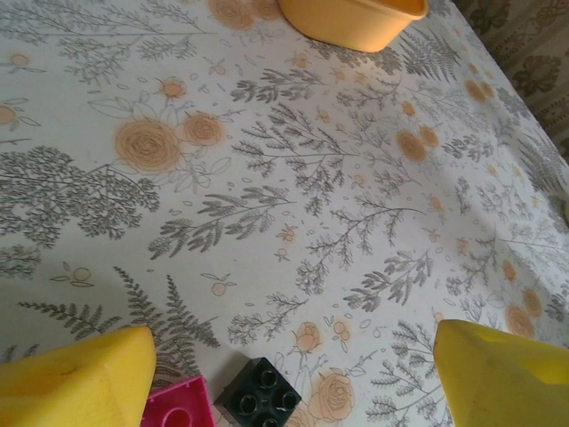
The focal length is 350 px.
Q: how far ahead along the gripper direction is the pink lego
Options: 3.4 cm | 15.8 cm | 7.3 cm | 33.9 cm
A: 3.4 cm
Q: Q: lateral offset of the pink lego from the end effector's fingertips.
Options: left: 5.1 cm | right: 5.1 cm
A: left: 5.1 cm
